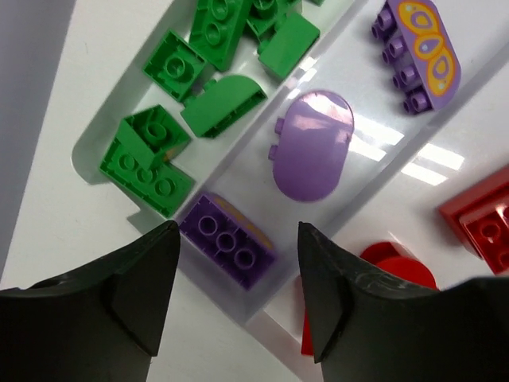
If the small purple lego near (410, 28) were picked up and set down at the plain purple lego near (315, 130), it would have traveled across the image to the left.
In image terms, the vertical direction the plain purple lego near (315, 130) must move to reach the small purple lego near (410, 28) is up.
